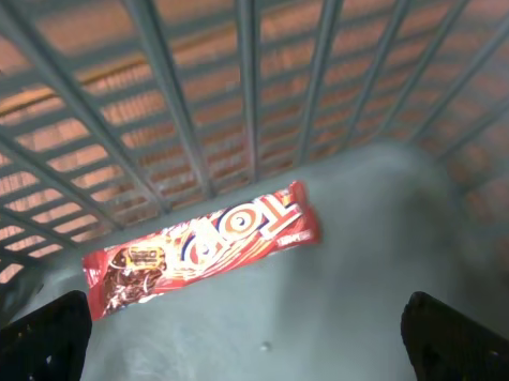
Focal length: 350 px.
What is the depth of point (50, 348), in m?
0.081
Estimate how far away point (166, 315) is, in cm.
25.1
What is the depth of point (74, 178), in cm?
17.6
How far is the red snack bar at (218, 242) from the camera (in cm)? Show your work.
Actual size ≈ 17.4 cm
Endpoints: (89, 288), (311, 209)
Apparent size = √((311 - 89)² + (288 - 209)²) = 236 px
Depth = focal length × actual size / apparent size = 350 × 17.4 / 236 = 25.8 cm
